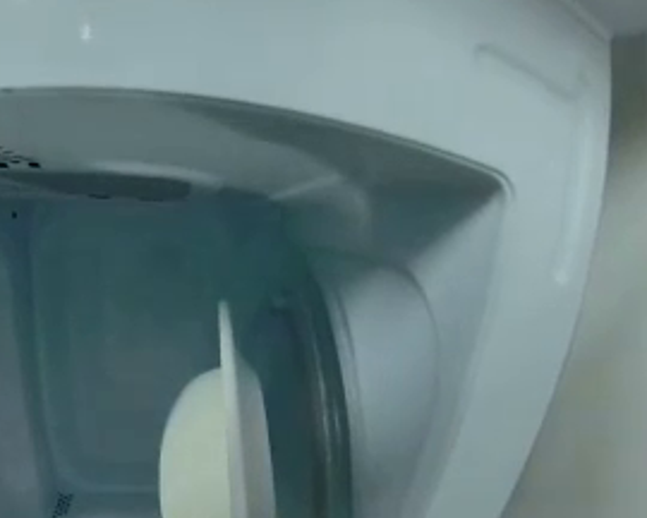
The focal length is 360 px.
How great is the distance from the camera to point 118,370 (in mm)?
269

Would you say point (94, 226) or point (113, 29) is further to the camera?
point (94, 226)

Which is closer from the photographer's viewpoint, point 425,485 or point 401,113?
point 401,113

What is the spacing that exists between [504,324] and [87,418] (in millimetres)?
340

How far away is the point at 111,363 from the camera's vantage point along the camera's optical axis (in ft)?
0.876

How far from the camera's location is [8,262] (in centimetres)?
21.1

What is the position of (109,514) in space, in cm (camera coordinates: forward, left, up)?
(24.9, 20.3, -23.6)

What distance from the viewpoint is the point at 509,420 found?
78mm

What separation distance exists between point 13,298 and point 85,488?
20.4cm

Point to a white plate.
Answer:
[240, 437]

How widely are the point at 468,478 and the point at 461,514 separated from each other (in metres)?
0.013

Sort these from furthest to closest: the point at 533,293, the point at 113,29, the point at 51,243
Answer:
the point at 51,243 > the point at 533,293 > the point at 113,29

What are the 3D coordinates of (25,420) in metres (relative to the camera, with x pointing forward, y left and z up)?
(0.215, 0.244, -0.121)

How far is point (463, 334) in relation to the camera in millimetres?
77

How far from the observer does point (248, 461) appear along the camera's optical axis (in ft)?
0.292

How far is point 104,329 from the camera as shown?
0.263 meters

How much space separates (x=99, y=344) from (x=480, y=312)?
0.295 m

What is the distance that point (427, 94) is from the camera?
0.195 ft
